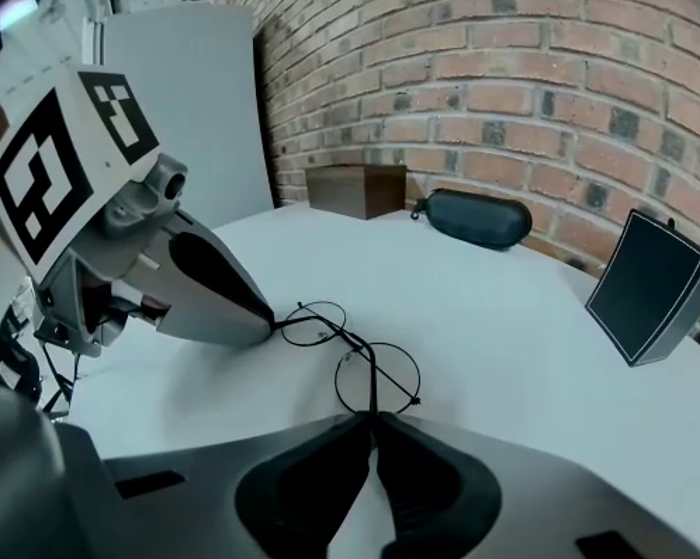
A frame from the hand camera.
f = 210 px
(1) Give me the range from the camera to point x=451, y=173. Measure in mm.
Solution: 358 mm
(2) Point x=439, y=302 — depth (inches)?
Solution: 7.4 in
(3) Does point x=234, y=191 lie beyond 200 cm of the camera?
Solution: nope
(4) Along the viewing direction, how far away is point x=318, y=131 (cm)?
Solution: 58.3 cm
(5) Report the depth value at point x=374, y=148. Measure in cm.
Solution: 46.6 cm
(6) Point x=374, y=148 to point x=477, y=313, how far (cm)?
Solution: 45.6 cm
